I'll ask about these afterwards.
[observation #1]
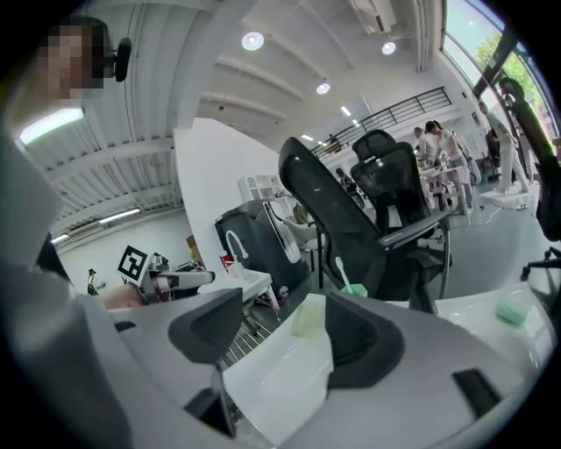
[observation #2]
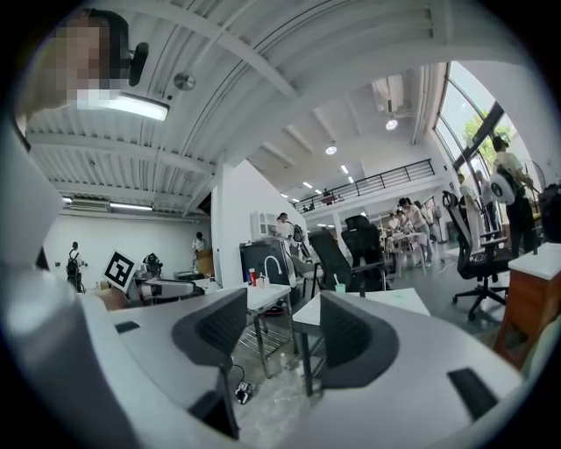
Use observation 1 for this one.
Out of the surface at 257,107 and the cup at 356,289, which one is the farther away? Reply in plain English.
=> The surface at 257,107, I'd say.
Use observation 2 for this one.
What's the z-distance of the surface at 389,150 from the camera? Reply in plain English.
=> Close to 4.5m.
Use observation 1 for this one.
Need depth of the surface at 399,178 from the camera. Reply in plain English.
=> The surface at 399,178 sits about 0.6m away.
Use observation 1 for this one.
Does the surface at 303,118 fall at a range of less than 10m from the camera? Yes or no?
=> Yes.
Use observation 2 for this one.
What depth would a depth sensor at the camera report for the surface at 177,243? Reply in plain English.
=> Approximately 3.6m.
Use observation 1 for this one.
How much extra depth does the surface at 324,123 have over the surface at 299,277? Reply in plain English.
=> My estimate is 3.5m.
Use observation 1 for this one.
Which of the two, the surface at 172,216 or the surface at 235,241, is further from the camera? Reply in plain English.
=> The more distant is the surface at 172,216.
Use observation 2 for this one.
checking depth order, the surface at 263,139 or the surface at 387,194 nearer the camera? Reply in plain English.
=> The surface at 263,139 is the nearer one.
